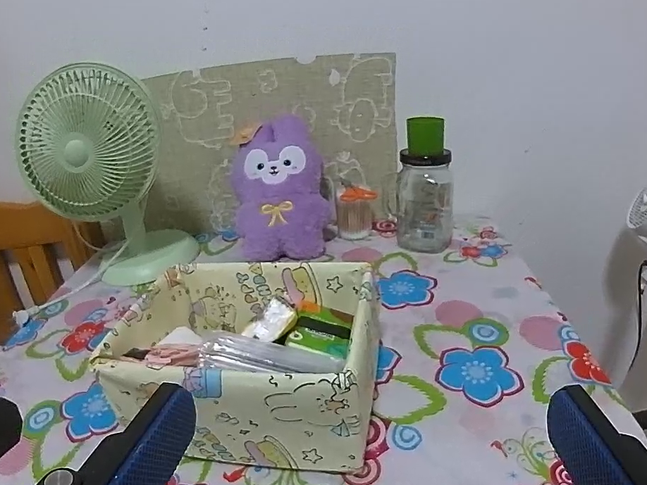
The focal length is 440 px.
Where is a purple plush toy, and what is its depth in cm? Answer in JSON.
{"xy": [278, 191], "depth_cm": 58.3}
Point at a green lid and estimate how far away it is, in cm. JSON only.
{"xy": [426, 136], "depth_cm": 54.9}
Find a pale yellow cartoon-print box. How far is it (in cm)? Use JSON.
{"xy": [261, 409], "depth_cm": 25.2}
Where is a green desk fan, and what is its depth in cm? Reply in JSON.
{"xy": [91, 163], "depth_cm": 44.0}
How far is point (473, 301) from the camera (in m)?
0.488
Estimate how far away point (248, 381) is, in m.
0.244
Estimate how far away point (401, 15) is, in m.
0.587
